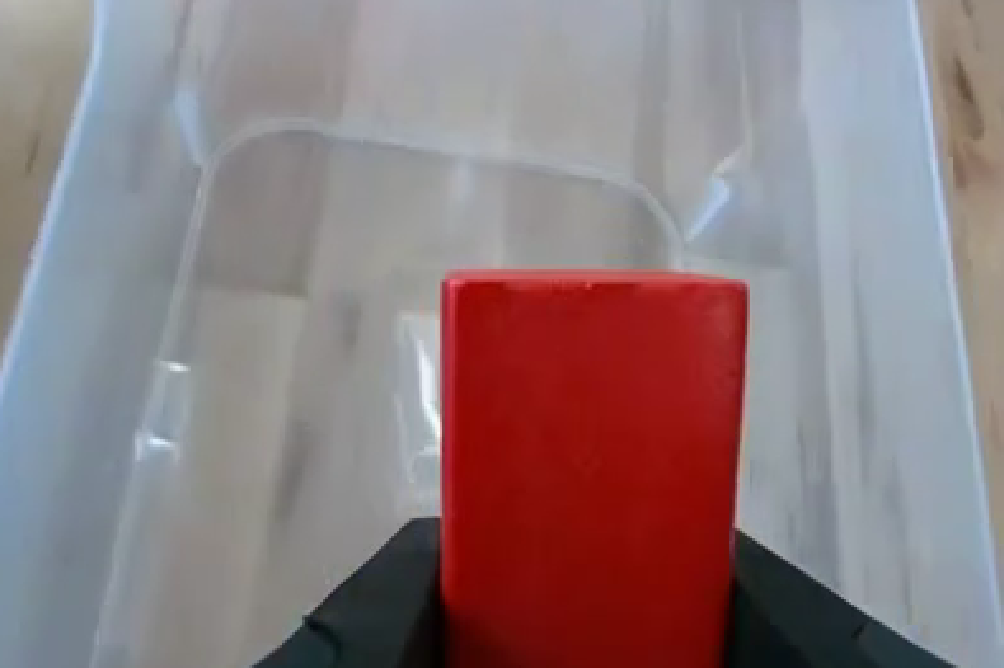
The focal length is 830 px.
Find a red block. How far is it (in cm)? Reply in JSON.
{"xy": [596, 359], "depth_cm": 8.1}
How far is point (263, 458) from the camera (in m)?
0.179
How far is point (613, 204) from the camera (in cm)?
21.8
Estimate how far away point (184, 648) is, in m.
0.164
